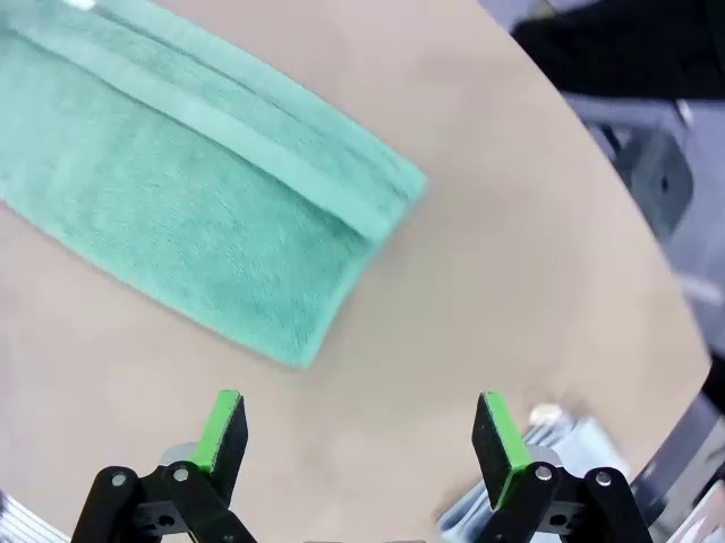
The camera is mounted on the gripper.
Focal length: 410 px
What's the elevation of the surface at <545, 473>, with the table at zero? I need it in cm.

about 19.6 centimeters

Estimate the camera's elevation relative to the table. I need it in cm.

about 25.8 centimeters

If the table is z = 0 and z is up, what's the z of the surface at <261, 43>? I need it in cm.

about 0.0 centimeters

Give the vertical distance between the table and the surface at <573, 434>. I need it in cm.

about 2.3 centimeters

